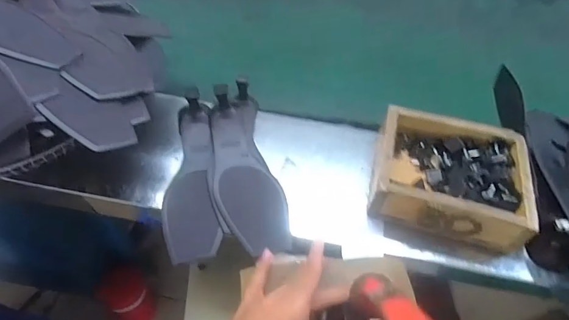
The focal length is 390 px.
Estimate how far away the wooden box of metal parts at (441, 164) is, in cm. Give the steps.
Edges: (372, 166), (536, 201)
Actual size ≈ 21.8 cm
Size in pixels = √((536 - 372)² + (201 - 166)²) = 168 px
Distance = focal length × actual size / size in pixels = 390 × 21.8 / 168 = 50.6 cm
